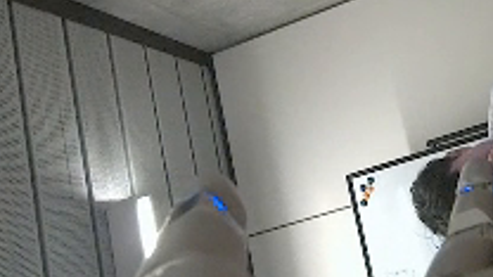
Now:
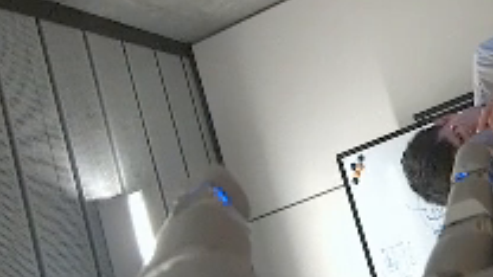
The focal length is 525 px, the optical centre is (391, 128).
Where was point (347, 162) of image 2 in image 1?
[356, 183]
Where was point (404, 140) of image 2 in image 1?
[415, 167]
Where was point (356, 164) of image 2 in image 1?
[366, 186]
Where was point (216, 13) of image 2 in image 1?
[238, 25]
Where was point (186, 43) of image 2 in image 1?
[207, 53]
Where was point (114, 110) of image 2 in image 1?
[131, 114]
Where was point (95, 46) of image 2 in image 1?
[118, 49]
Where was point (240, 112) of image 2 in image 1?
[254, 124]
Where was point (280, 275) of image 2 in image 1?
out of view
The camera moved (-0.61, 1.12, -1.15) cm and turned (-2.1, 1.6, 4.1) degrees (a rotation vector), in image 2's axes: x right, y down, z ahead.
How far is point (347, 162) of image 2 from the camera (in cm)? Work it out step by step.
In image 1: (356, 183)
Lens distortion: small
With the camera's turn undone = (356, 183) rotated by (2.1, -1.6, -4.1) degrees = (345, 167)
Shift in y = 167 - 162 = 5 px, too small to triangulate
Depth by eye ~ 215.2 cm
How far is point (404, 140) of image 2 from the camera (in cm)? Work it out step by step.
In image 1: (415, 167)
Lens distortion: small
With the camera's turn undone = (415, 167) rotated by (2.1, -1.6, -4.1) degrees = (402, 146)
Shift in y = 146 - 140 = 6 px, too small to triangulate
Depth by eye ~ 209.3 cm
